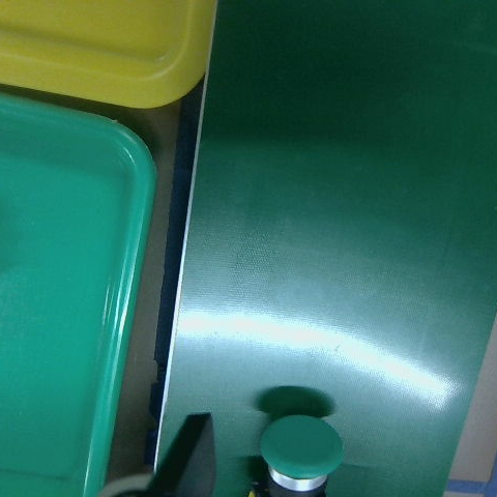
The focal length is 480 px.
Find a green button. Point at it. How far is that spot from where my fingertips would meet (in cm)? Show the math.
Where the fingertips would meet: at (356, 423), depth ≈ 16.0 cm
Green button: at (301, 445), depth ≈ 22.5 cm
Ahead = object depth - fingertip depth = 22.5 - 16.0 = 6.5 cm
Right of the fingertips ≈ -2.1 cm
Down from the fingertips ≈ 3.4 cm
Distance = sqrt(ahead^2 + right^2 + down^2) = sqrt(6.5^2 + (-2.1)^2 + 3.4^2) = 7.6 cm
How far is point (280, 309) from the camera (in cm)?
22.1
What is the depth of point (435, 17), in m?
0.196
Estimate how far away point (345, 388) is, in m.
0.234
